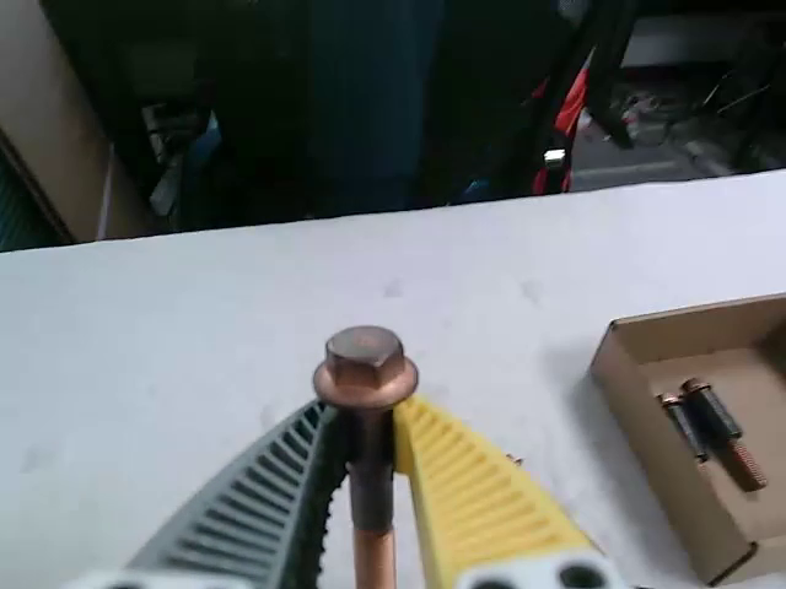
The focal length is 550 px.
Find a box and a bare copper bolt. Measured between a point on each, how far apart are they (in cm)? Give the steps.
Box: pixel (730, 344), depth ≈ 39.8 cm
Bare copper bolt: pixel (719, 428), depth ≈ 34.7 cm
Offset across the image ≈ 6.1 cm
Depth offset = 39.8 − 34.7 = 5.1 cm
Straight-line distance = √(offset across the image² + depth offset²) = √(6.1² + 5.1²) = 8.0 cm
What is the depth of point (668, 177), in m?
1.71
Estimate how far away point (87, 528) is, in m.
0.32
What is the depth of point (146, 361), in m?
0.41
